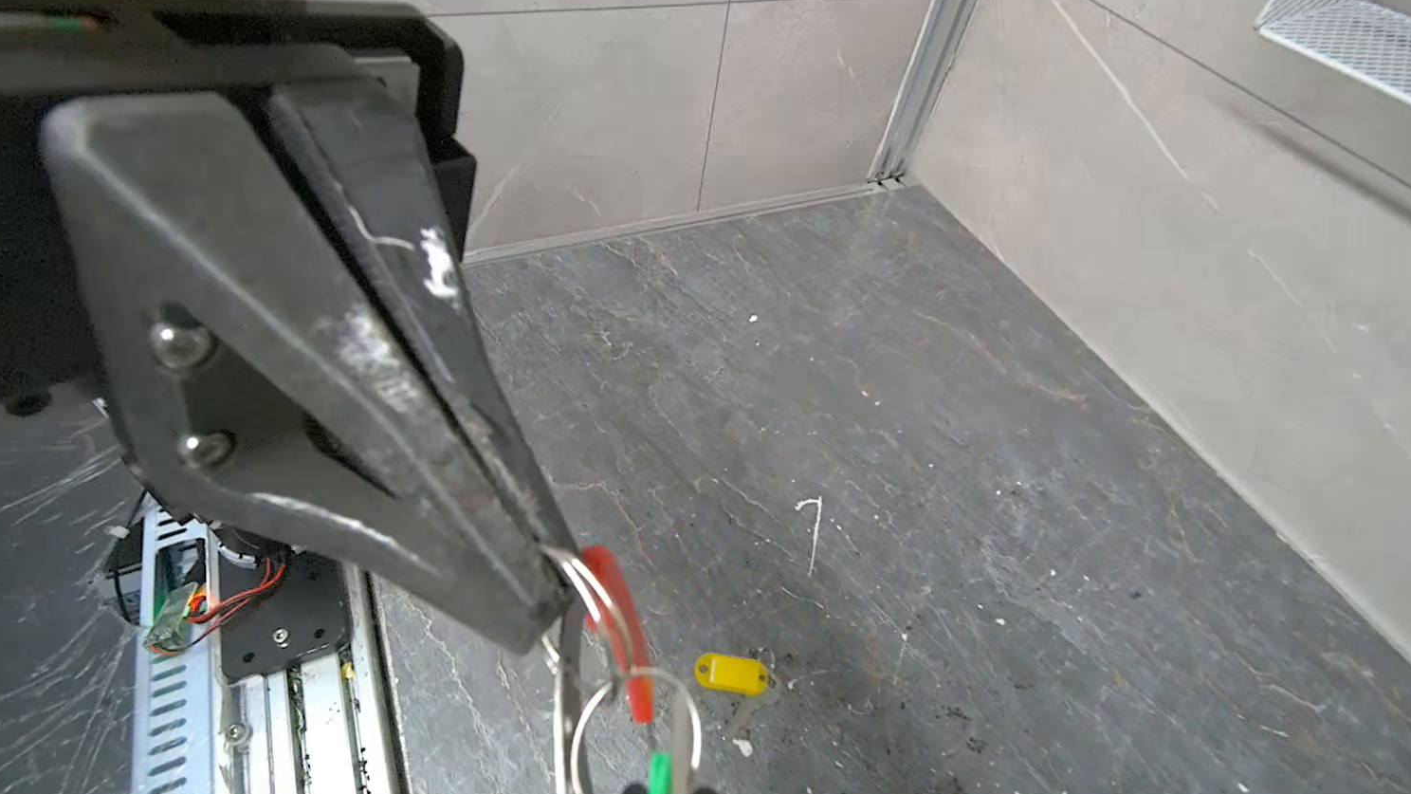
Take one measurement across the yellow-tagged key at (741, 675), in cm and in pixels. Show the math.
Actual size: about 5.0 cm
Opposite edges: (696, 667), (770, 681)
Size in the image = sqrt((770 - 696)^2 + (681 - 667)^2) = 75 px
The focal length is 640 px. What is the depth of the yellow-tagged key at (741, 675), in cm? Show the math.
Depth = focal length * actual size / size in the image = 640 * 5.0 / 75 = 42.7 cm
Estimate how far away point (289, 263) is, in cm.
8.3
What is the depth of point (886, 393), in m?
0.599
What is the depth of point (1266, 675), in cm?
47.1
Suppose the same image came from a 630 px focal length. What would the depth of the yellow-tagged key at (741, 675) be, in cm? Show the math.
Depth = focal length * actual size / size in the image = 630 * 5.0 / 75 = 42.0 cm
